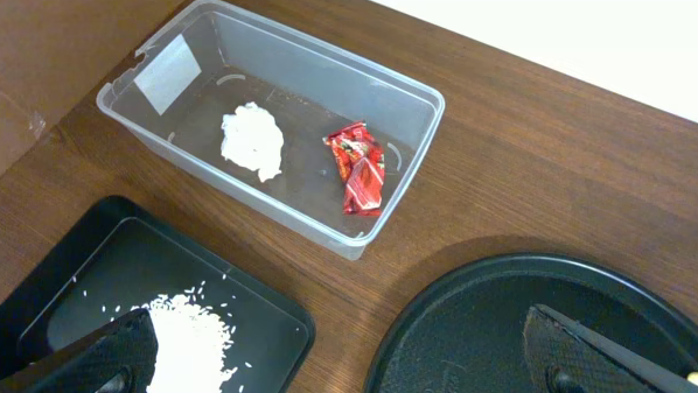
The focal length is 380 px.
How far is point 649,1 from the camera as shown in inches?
16.06

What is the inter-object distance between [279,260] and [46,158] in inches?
12.73

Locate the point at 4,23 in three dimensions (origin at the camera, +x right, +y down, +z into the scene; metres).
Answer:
(-0.355, -0.178, 0.380)

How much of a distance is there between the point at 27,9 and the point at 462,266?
533mm

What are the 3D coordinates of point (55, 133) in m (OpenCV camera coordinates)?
(-0.373, -0.080, 0.470)

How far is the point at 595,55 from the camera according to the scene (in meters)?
0.484

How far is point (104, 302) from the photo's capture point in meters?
0.379

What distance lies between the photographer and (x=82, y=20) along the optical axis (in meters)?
0.449

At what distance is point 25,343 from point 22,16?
0.337m

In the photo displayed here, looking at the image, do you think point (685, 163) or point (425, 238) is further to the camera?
point (685, 163)

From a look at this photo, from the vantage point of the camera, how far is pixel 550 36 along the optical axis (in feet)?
1.622

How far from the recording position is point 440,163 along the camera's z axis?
46.1 centimetres

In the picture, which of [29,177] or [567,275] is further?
[29,177]

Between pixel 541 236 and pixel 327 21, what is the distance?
0.417 meters

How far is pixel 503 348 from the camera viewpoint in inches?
14.50

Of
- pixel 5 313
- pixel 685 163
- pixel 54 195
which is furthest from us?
pixel 685 163

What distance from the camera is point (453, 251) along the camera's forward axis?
415mm

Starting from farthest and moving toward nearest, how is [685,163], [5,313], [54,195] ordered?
1. [685,163]
2. [54,195]
3. [5,313]

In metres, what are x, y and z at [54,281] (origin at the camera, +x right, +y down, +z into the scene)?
(-0.298, 0.086, 0.375)

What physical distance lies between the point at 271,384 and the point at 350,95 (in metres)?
0.319

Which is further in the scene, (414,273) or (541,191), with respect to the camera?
(541,191)

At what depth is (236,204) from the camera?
17.06 inches

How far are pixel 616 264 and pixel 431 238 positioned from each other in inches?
7.92
